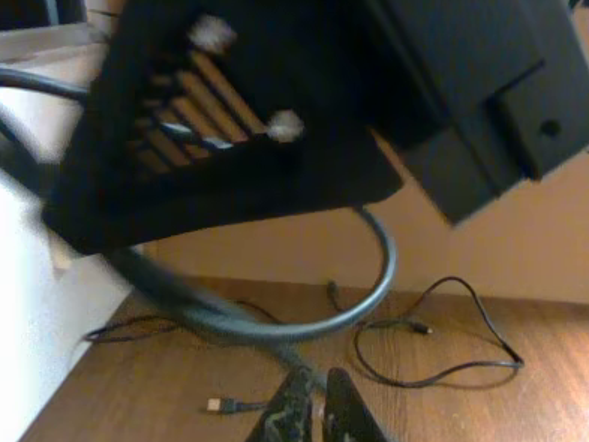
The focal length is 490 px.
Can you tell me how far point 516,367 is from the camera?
64.1 cm

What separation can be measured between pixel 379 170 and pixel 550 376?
0.655m

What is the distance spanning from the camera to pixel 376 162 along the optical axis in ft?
0.317

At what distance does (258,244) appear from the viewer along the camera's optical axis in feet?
2.682

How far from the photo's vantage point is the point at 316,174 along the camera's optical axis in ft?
0.328

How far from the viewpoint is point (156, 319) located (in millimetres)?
738

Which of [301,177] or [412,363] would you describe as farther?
[412,363]

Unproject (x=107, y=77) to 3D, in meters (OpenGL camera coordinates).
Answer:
(-0.036, 0.028, -0.096)

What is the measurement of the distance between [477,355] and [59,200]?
660 mm

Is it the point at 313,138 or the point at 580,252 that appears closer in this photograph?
the point at 313,138

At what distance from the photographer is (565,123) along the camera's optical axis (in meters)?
0.069

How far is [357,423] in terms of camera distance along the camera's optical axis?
0.070 m

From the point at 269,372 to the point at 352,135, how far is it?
58.6cm

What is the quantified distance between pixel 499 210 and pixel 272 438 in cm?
73.4

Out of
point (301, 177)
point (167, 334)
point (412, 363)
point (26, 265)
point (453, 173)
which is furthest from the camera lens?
point (167, 334)

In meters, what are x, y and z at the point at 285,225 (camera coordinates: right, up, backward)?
(-0.013, -0.007, -0.794)

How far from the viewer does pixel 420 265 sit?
31.07 inches
